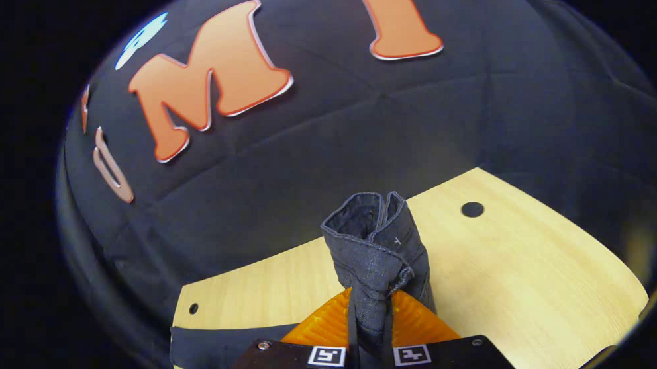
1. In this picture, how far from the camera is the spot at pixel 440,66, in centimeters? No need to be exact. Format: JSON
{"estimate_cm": 28}
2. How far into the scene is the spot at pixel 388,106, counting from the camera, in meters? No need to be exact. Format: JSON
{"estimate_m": 0.31}
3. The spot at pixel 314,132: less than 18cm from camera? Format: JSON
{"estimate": false}
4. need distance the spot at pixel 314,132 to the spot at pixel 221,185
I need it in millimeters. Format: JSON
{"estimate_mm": 187}
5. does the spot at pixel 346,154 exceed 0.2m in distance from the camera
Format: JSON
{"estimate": true}
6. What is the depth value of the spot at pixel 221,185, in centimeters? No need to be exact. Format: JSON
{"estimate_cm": 34}
